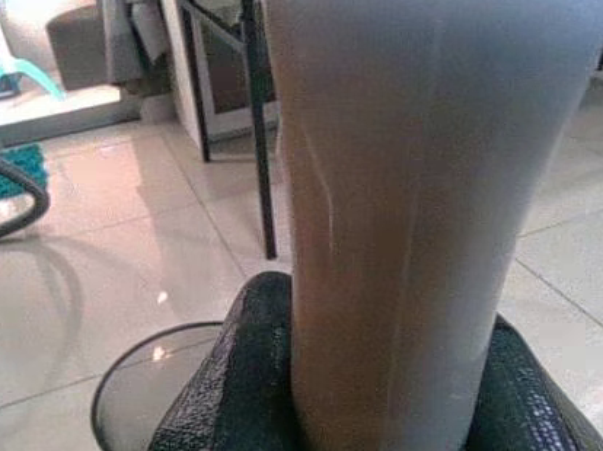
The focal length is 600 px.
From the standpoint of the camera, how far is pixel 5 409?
97.0 centimetres

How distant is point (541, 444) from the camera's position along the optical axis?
55mm

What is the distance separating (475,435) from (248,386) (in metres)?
0.023

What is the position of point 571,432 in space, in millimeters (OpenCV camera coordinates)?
(27, 20, 57)

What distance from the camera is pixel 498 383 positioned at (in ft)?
0.201

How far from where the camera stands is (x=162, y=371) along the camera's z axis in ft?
2.503

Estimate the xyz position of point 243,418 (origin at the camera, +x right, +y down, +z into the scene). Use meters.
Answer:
(-0.005, 0.018, 0.056)

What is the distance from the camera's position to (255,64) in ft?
3.443

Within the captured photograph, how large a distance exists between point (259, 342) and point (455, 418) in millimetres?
22

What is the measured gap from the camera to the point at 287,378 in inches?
2.43

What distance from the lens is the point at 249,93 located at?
108.3cm

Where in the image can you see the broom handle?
(423, 195)

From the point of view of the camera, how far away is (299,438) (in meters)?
0.063
